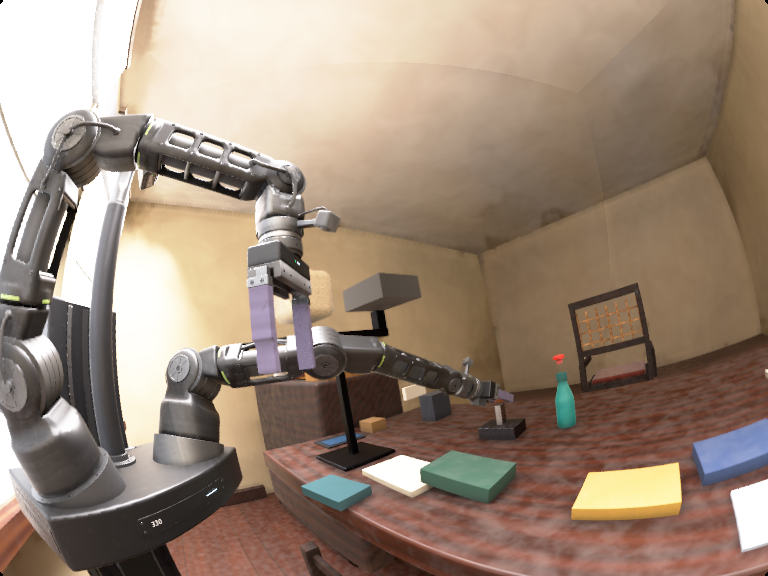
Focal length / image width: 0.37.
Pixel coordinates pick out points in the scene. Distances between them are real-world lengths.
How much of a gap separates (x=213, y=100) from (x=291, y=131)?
60.7 centimetres

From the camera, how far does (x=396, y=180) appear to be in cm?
259.0

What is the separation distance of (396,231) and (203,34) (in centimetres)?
315.7

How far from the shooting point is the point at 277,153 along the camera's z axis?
191.7 centimetres

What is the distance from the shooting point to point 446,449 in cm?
77.8

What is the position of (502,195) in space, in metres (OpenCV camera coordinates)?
(1.418, -1.107, 3.125)

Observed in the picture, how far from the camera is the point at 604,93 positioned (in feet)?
4.751

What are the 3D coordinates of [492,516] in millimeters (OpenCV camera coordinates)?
(191, 401, 368)

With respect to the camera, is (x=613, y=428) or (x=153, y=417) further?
(x=153, y=417)

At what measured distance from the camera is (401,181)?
261.8 centimetres

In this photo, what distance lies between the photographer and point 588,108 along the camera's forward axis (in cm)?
165.0

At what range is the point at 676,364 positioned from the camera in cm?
241.6

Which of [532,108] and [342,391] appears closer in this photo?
[342,391]

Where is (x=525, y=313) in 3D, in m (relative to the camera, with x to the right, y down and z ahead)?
(2.450, 0.441, 4.560)

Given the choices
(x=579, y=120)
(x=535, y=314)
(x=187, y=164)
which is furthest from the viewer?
(x=535, y=314)

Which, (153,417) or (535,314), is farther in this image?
(535,314)

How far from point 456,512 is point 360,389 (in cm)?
95.9

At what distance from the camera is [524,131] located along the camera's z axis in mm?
2004

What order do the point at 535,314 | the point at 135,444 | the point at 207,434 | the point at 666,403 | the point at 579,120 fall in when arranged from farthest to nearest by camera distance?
1. the point at 535,314
2. the point at 579,120
3. the point at 135,444
4. the point at 666,403
5. the point at 207,434

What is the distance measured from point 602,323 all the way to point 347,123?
4.344m

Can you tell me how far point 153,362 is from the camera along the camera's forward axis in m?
1.712

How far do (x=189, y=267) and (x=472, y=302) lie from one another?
4.183 meters

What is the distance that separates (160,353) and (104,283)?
76.83 inches
